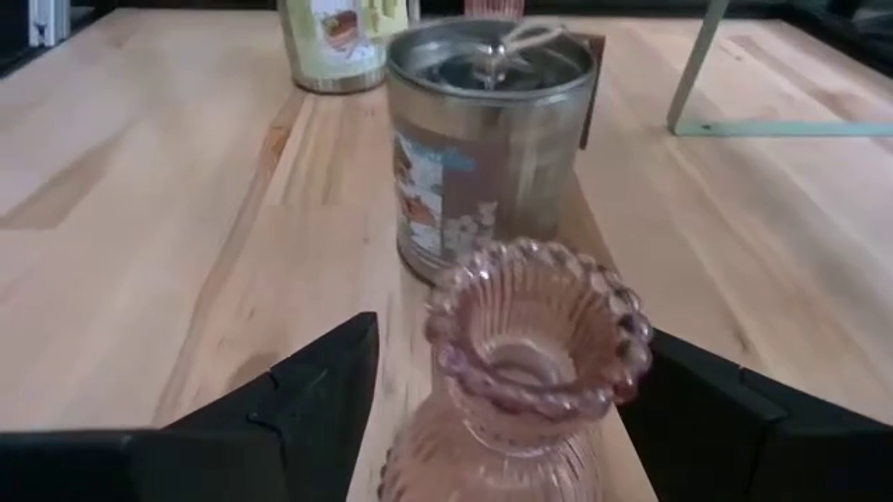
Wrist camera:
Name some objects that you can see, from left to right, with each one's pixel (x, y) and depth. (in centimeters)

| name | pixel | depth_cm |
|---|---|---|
| metal tin can | [332, 46] | 31.3 |
| metal tin can | [479, 159] | 15.1 |

